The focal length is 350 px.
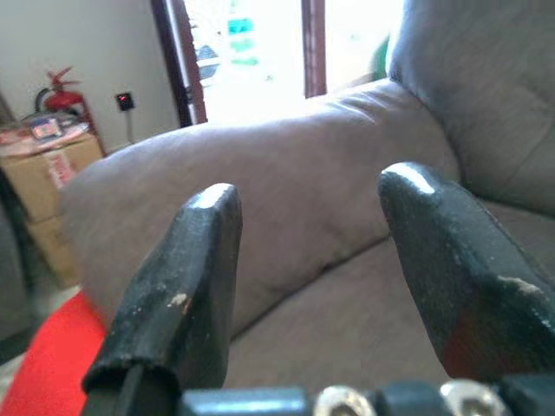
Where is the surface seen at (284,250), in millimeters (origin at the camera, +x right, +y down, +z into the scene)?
(10, 52, 392)

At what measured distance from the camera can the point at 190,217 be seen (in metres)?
0.072

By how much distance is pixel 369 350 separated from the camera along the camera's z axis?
0.326 m

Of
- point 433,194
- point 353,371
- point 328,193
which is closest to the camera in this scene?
point 433,194

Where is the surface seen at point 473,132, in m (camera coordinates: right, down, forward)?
(0.309, -0.114, 0.541)

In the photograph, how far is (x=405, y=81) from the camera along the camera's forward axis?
25.29 inches

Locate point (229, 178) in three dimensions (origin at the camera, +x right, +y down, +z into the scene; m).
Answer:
(-0.053, -0.030, 0.401)

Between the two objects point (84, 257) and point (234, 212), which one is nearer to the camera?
point (234, 212)

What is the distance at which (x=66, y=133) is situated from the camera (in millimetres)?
988

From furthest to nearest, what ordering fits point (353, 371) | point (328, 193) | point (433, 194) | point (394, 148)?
point (394, 148) → point (328, 193) → point (353, 371) → point (433, 194)

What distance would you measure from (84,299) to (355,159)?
38.5 cm

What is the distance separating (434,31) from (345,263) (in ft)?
1.408

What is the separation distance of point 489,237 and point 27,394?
431 mm

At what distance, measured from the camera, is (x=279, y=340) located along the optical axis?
1.166 feet

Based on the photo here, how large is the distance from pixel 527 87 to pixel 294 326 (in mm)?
465

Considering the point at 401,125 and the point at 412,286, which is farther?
the point at 401,125

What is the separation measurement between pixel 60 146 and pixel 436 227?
109.4 cm

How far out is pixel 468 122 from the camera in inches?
21.45

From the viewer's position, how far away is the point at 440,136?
0.570 m

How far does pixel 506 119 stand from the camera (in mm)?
509

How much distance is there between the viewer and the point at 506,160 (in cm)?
51.4

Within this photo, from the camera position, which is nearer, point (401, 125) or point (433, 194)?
point (433, 194)

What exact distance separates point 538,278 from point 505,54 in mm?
585
